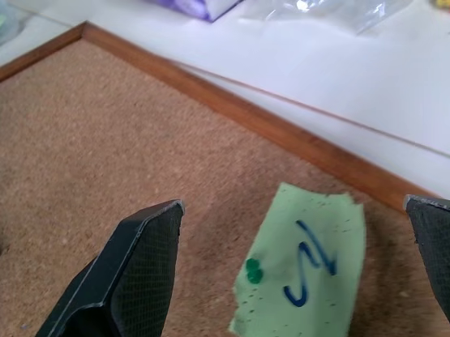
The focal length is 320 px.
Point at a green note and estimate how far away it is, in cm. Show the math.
Pixel: (305, 276)
Endpoints: (244, 263), (357, 289)
Size in the image = sqrt((357 - 244)^2 + (289 - 263)^2) = 116 px
Physical size ≈ 5.1 cm
Distance from the camera = focal length * physical size / size in the image = 320 * 5.1 / 116 = 14.1 cm
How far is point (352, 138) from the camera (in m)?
0.19
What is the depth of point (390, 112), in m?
0.20
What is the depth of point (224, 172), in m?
0.18
